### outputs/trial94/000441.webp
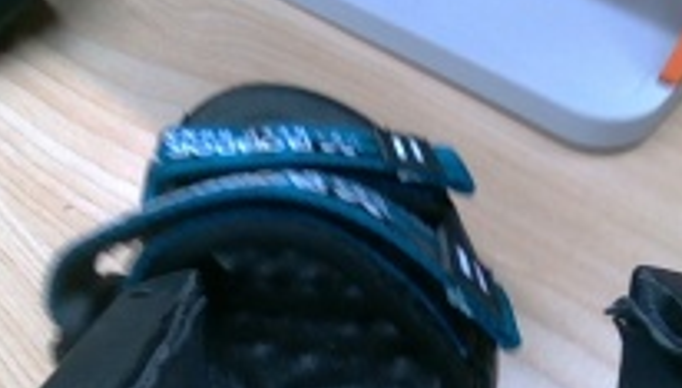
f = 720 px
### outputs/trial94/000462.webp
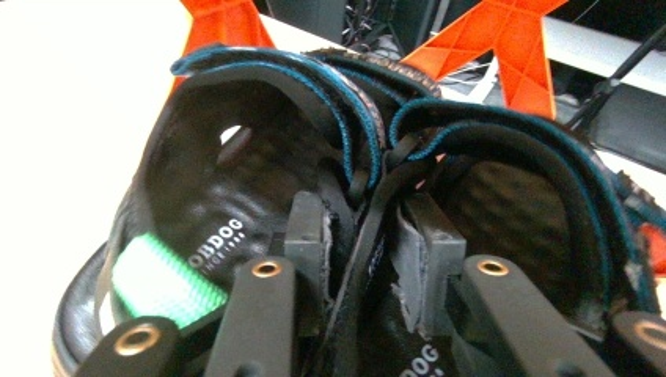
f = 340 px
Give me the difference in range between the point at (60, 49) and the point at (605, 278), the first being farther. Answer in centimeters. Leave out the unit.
19.3
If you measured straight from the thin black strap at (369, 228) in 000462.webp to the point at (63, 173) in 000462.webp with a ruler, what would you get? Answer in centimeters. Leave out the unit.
19.0
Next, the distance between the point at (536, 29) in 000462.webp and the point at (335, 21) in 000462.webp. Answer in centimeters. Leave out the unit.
141.3
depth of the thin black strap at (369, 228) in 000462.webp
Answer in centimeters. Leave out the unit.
9.0
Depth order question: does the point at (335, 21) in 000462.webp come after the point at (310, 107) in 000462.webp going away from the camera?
Yes
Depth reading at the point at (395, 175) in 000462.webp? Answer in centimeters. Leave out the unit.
9.7
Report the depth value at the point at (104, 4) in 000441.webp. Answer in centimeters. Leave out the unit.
29.5
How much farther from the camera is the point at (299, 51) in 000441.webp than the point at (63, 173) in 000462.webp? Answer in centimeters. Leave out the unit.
8.4
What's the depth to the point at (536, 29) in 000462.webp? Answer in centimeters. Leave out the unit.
22.9
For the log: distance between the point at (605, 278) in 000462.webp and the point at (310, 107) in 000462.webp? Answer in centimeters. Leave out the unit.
8.9
